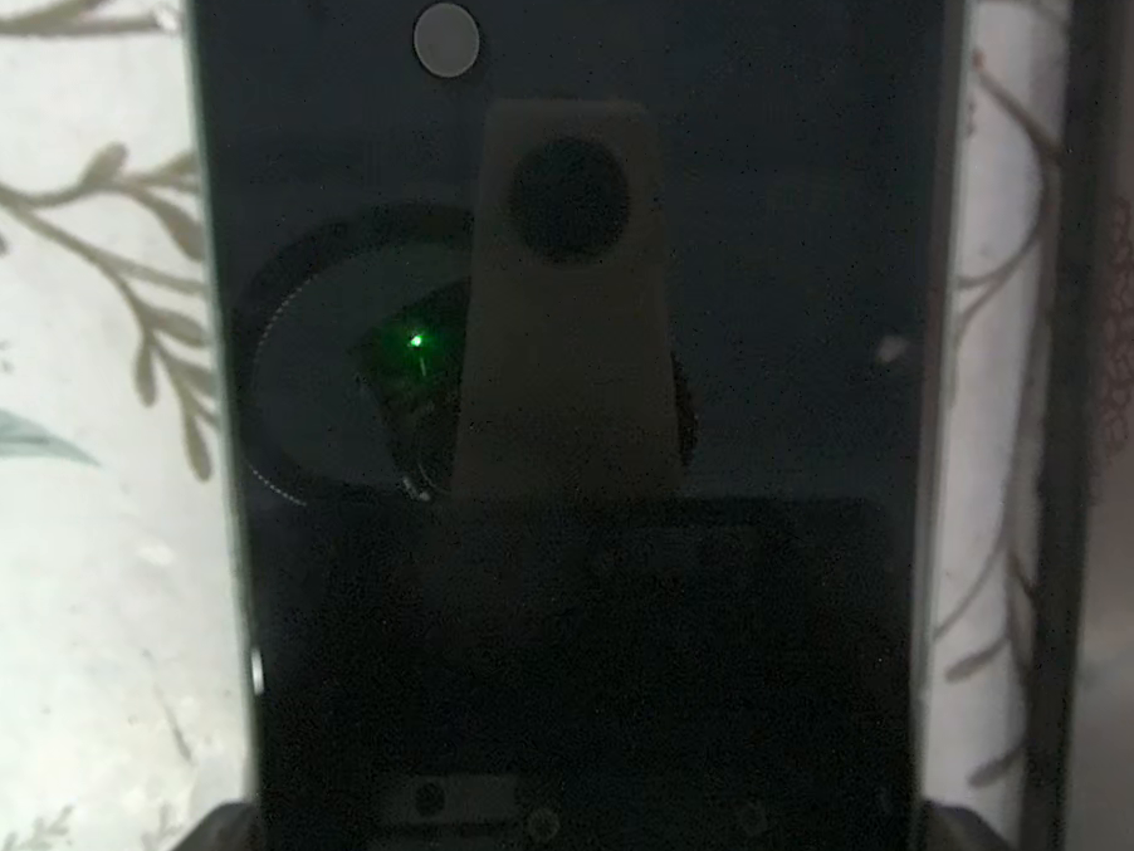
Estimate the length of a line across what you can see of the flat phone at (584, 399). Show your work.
Physical size ≈ 6.9 cm
Opposite edges: (227, 401), (936, 398)
Apparent size = √((936 - 227)² + (401 - 398)²) = 709 px
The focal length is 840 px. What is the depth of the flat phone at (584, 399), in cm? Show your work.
Depth = focal length · physical size / apparent size = 840 · 6.9 / 709 = 8.2 cm
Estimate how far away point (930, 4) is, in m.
0.078
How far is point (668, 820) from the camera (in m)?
0.089
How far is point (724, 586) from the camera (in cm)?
8.5
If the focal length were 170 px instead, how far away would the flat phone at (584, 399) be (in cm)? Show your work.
Depth = focal length · physical size / apparent size = 170 · 6.9 / 709 = 1.7 cm
